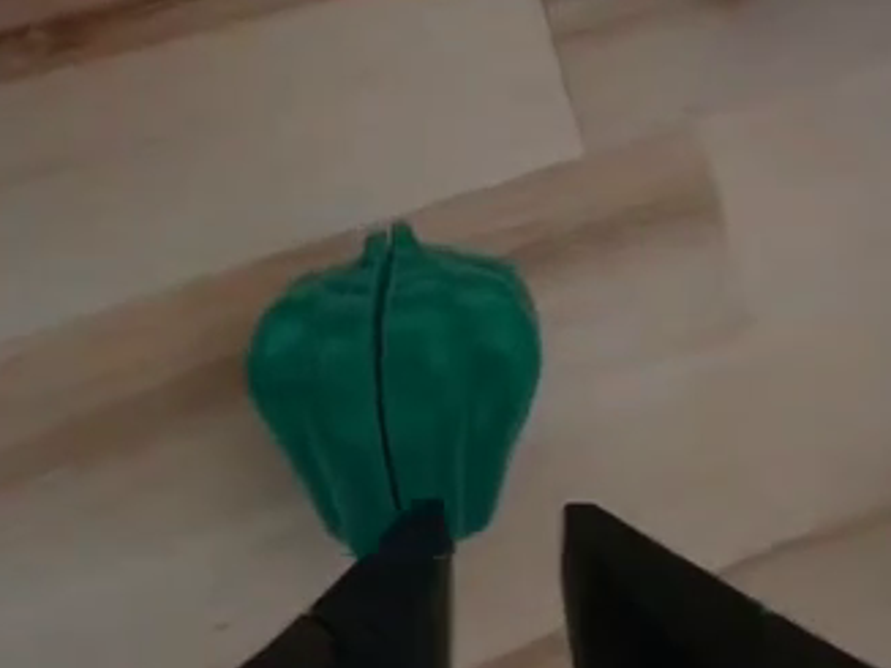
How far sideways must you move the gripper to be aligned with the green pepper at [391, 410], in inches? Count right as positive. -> -0.6
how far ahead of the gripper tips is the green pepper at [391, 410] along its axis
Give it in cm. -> 3.1
